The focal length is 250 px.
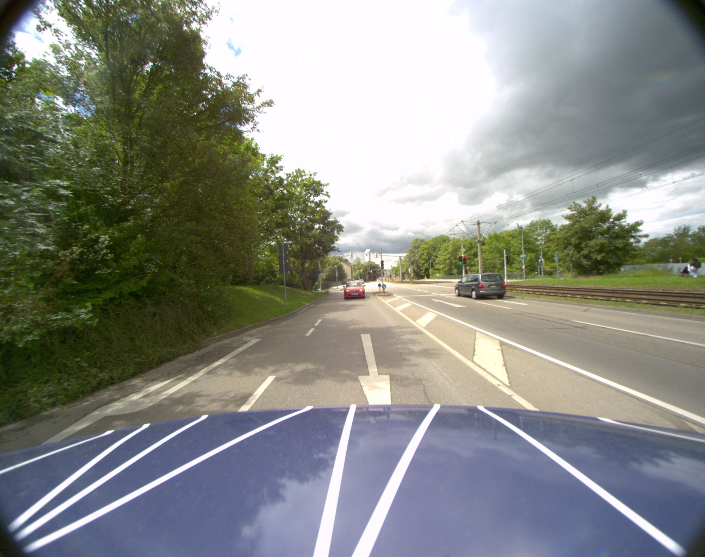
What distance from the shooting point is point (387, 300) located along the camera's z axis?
59.2 feet

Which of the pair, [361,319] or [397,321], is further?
[361,319]

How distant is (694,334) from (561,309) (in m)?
4.76

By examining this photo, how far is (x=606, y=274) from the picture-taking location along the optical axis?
27.8 m

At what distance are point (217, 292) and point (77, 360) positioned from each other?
3.84 meters

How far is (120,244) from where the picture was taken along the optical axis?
16.5 feet

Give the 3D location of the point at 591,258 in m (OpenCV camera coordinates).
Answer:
(28.04, -2.69, 29.24)

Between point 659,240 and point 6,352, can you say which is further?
point 659,240

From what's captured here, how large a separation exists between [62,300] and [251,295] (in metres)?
10.8

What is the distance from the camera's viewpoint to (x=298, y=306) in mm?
14704

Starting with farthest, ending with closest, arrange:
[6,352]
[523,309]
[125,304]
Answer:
[523,309]
[125,304]
[6,352]

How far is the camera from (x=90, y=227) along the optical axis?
16.0 feet

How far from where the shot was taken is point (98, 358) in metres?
4.19

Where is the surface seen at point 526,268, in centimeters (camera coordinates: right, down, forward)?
(2963, -212, 4235)

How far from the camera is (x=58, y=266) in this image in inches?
166

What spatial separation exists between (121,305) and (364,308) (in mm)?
10777

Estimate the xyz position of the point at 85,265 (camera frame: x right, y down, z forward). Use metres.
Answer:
(-4.72, -0.27, 4.35)

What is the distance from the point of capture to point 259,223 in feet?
26.5

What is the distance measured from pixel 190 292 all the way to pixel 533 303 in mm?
15389

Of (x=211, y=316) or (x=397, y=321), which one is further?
(x=397, y=321)

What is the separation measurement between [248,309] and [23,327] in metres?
9.30

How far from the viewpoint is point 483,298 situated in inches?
590

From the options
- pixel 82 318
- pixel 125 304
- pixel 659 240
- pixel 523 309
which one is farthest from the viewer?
pixel 659 240
